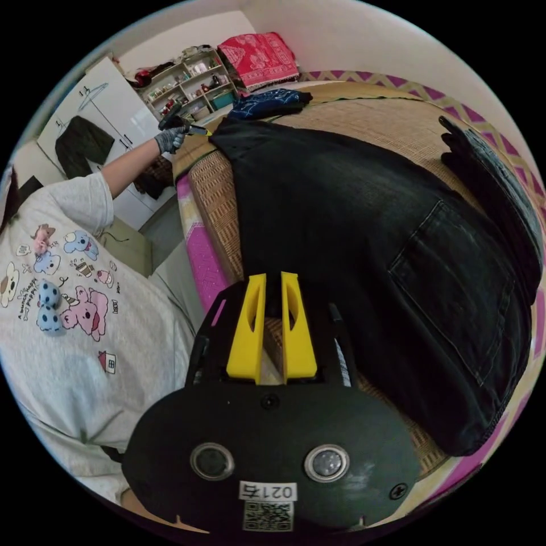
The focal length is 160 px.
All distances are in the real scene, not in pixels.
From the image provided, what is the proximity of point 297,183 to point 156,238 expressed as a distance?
105.00 inches

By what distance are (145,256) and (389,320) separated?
2.64 metres

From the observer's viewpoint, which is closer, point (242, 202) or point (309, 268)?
point (309, 268)

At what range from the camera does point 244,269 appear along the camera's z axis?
8.90 inches

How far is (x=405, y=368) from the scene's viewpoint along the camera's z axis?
113mm

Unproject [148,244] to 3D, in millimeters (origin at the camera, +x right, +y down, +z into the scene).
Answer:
(-1989, -514, 2046)

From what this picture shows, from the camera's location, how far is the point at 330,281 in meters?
0.18

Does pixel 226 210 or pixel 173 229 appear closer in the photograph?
pixel 226 210

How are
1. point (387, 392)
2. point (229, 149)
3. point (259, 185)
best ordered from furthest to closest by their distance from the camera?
point (229, 149) > point (259, 185) > point (387, 392)

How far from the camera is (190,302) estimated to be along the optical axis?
1.443 feet

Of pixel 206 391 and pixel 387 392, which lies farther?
pixel 387 392

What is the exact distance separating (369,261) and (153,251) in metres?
2.70

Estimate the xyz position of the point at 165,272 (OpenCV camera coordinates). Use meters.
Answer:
(-0.409, -0.018, 0.519)

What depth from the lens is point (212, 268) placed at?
0.27 m

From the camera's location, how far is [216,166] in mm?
419

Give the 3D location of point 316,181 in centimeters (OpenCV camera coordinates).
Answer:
(7.5, -17.0, 25.3)

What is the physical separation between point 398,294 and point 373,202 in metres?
0.15

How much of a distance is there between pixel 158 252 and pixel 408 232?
259.3 centimetres

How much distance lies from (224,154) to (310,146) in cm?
28.8

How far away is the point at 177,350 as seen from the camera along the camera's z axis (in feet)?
1.07

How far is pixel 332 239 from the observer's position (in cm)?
20.2

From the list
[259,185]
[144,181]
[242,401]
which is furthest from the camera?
[144,181]

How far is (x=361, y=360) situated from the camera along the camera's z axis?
5.60 inches
